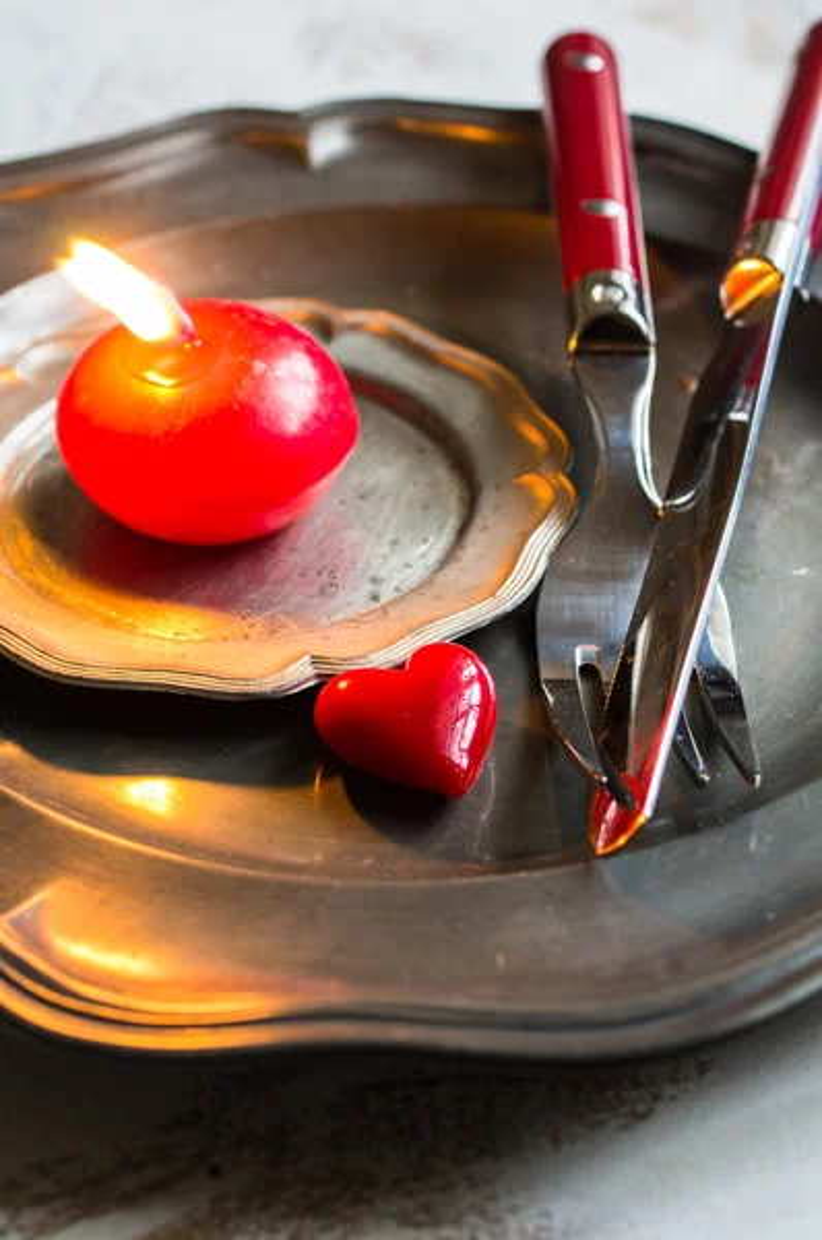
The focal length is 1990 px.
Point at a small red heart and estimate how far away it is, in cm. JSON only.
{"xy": [414, 720], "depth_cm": 27.4}
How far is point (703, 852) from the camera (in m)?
0.265
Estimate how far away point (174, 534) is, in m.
0.307
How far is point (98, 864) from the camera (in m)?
0.264
